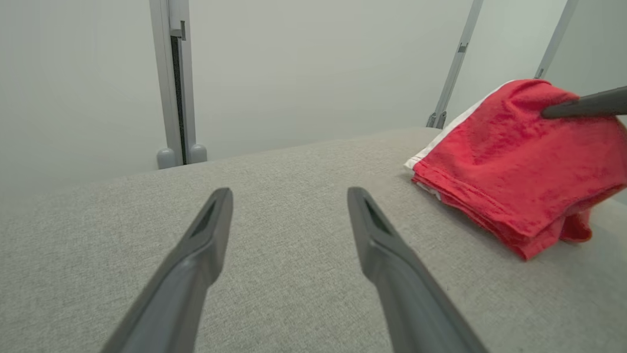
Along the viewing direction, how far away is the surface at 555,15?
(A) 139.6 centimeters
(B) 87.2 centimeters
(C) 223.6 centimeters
B
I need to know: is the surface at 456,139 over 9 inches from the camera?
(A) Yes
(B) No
A
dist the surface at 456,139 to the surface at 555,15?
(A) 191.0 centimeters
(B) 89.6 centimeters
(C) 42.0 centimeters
B
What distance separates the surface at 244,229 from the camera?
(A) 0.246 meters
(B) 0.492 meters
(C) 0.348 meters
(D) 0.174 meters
A
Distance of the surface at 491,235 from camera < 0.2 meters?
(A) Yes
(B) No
B
